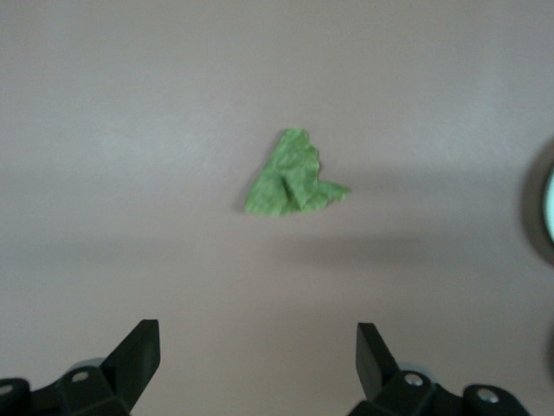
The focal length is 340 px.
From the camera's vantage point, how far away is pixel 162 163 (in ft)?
1.420

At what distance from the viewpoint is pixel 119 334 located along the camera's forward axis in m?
0.465

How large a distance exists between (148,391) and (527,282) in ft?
1.795

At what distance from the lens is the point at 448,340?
462 millimetres

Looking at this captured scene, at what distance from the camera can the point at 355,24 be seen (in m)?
0.407

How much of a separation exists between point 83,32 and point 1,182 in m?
0.224

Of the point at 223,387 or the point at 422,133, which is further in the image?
the point at 223,387

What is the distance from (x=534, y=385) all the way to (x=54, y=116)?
2.441ft

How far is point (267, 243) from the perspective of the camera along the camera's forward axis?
44.6 centimetres

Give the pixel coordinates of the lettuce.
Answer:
(293, 180)

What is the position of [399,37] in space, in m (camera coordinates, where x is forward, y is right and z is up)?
(0.407, 0.147, 0.213)

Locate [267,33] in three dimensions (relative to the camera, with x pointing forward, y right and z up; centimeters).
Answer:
(41.0, -1.5, 21.9)

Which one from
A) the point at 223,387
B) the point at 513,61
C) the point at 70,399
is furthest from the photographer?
the point at 223,387

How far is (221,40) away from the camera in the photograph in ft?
1.348

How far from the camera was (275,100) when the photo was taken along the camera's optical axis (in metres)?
0.419

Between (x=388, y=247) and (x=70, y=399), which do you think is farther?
(x=388, y=247)

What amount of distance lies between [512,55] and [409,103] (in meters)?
0.136

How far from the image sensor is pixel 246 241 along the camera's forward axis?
0.446 m
